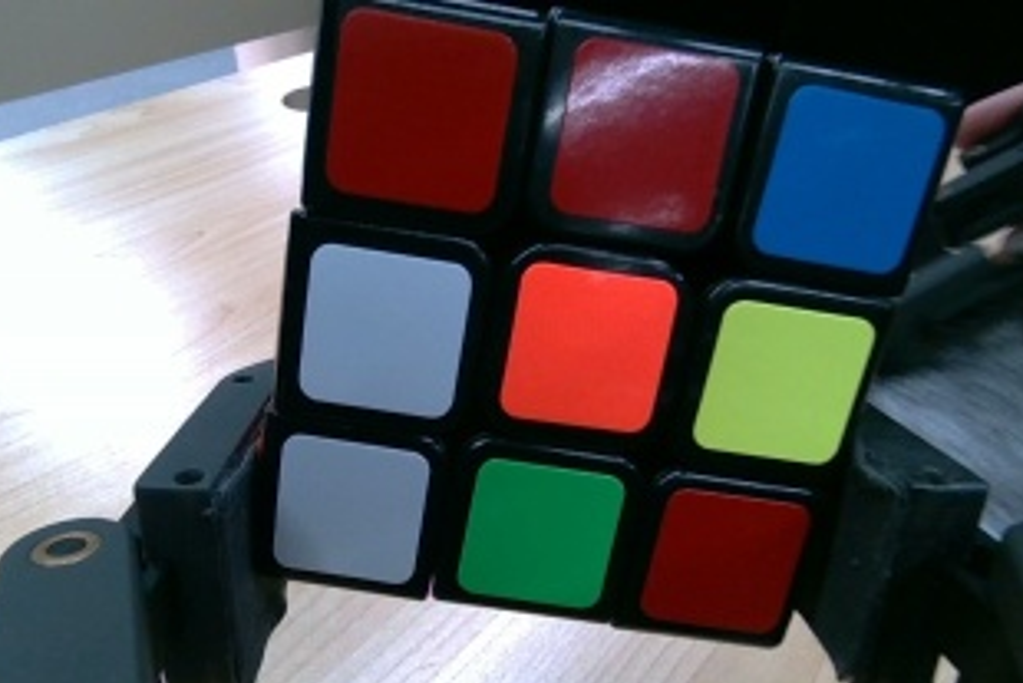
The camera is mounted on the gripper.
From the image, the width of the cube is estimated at 1.7 cm.
